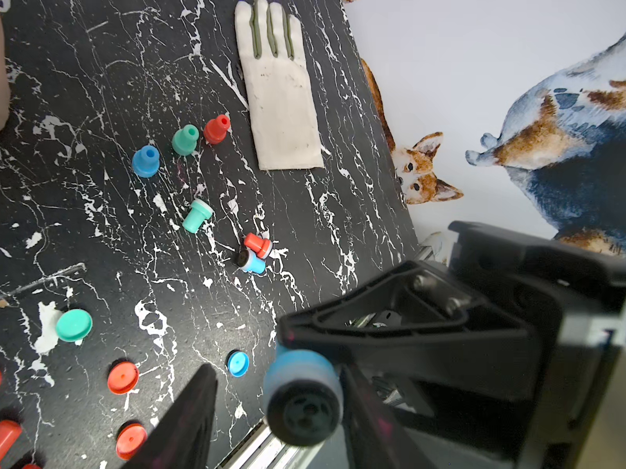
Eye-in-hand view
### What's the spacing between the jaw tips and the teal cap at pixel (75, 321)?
Around 9.3 in.

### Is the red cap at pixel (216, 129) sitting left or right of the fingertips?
Left.

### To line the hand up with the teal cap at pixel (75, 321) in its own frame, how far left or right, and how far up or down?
7.3 in left; 3.5 in down.

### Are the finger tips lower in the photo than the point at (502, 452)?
No.

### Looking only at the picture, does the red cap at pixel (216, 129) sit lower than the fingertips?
No.

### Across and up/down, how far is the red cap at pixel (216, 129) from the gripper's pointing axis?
3.0 in left; 1.8 in up.

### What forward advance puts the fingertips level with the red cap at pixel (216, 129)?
Around 10.6 in.

